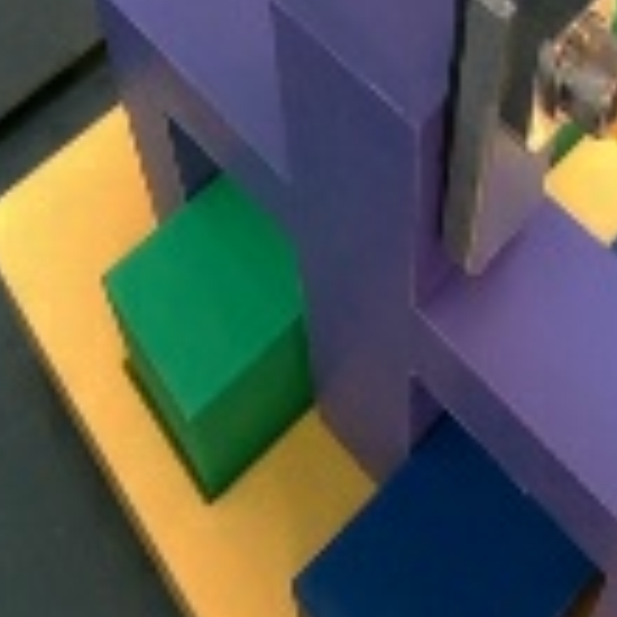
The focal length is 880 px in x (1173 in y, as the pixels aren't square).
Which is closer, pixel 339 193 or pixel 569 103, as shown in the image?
pixel 569 103

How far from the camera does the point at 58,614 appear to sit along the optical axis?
25.6 cm

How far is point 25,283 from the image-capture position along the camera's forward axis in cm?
24.2

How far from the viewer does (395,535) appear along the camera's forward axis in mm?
166

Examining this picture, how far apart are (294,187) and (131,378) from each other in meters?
0.089

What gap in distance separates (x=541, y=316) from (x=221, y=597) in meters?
0.093

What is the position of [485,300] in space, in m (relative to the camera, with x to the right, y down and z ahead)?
(0.030, -0.001, 0.147)

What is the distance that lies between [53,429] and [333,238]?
15.6cm

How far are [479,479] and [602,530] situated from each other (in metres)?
0.037

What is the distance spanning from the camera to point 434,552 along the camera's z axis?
16.4 cm

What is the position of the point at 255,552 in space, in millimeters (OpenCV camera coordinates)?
(-12, 42, 203)

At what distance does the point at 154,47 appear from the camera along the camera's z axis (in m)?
0.181

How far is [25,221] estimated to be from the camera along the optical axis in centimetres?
25.1

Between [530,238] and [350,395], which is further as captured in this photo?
[350,395]

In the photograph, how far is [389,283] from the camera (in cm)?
14.8

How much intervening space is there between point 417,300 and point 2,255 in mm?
145

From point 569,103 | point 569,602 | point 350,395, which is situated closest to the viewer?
point 569,103

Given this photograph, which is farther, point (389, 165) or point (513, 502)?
point (513, 502)

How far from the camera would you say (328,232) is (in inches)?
6.21

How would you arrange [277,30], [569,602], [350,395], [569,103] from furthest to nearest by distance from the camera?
1. [350,395]
2. [569,602]
3. [277,30]
4. [569,103]

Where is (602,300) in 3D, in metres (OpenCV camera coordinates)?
(0.049, -0.001, 0.145)

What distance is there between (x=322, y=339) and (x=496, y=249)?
0.058 m

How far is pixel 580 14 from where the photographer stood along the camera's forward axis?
4.08 inches
